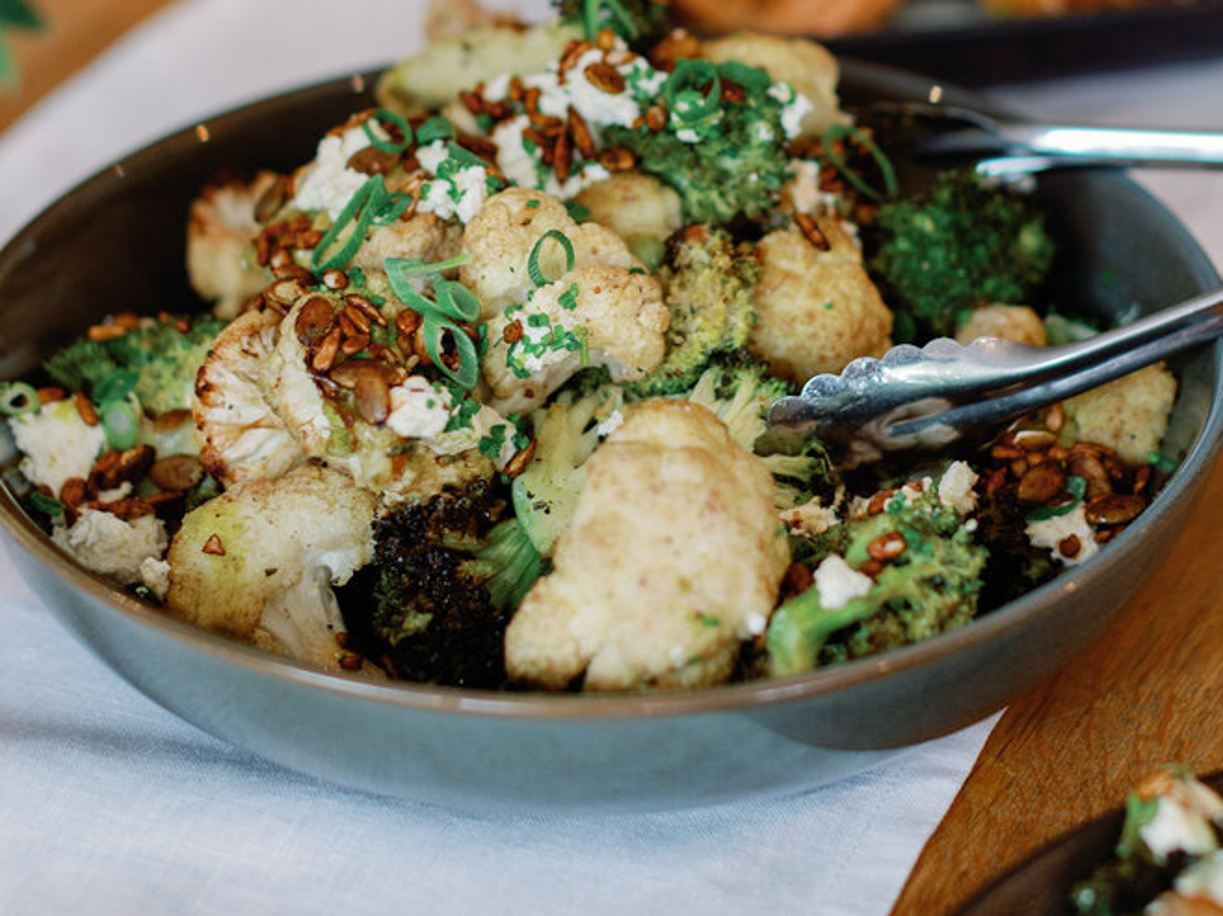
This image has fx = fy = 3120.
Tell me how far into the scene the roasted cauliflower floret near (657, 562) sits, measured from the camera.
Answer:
It's 641mm away.
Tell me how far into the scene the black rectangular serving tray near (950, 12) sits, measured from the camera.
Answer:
It's 988mm away.
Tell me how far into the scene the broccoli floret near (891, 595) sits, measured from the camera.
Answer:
It's 653mm away.
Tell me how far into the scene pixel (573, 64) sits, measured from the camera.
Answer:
It's 744mm away.
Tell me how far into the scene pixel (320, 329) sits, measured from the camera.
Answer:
It's 680mm away.
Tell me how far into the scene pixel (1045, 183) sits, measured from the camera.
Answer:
It's 782mm away.
